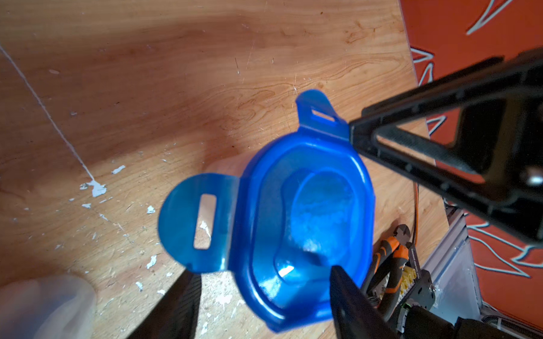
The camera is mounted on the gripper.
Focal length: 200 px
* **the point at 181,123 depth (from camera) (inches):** 7.8
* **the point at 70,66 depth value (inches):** 6.2
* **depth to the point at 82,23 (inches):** 6.3
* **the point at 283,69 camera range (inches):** 10.1
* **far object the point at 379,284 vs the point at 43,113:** point at 379,284
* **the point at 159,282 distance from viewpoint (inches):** 7.5
